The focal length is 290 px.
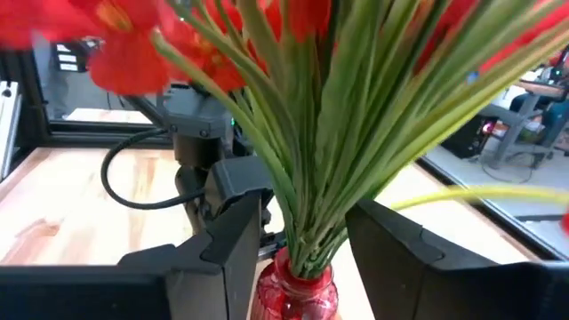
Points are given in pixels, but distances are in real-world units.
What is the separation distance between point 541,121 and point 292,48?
3.807 m

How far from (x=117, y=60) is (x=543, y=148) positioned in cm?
391.9

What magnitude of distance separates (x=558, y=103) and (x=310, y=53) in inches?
148.10

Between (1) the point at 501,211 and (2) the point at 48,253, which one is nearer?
(2) the point at 48,253

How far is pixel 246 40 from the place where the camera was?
74 millimetres

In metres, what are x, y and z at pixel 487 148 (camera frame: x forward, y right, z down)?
(3.109, 2.227, -0.094)

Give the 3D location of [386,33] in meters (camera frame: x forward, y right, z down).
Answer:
(0.063, 0.023, -0.027)

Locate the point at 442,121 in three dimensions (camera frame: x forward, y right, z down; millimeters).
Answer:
(78, 43, -10)

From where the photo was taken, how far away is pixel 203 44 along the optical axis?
79 mm

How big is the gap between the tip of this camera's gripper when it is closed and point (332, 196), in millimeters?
21

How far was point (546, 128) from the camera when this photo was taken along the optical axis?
2.868 meters

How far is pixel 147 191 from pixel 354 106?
16.03 inches

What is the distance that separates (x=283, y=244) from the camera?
0.256 metres

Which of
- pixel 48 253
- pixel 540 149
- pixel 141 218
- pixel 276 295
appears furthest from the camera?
pixel 540 149

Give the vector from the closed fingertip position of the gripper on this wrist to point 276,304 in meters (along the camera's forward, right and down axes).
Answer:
(0.045, -0.014, 0.061)

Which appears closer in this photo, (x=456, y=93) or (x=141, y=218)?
(x=456, y=93)

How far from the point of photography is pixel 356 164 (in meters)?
0.082

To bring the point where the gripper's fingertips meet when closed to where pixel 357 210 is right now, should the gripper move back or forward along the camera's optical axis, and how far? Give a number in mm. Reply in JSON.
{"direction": "back", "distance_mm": 18}

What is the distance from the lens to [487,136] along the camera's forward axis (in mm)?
2880

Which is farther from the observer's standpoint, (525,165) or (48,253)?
(525,165)

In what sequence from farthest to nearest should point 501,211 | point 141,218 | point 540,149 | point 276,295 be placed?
point 540,149, point 501,211, point 141,218, point 276,295

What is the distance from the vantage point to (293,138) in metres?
0.082

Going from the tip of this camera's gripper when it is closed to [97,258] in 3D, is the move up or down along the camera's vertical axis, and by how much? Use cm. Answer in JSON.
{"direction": "down", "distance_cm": 8.9}

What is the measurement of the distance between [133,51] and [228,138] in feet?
0.629

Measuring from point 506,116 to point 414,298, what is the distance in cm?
343.7

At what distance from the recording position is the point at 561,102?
8.924 feet

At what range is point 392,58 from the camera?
6.6 centimetres
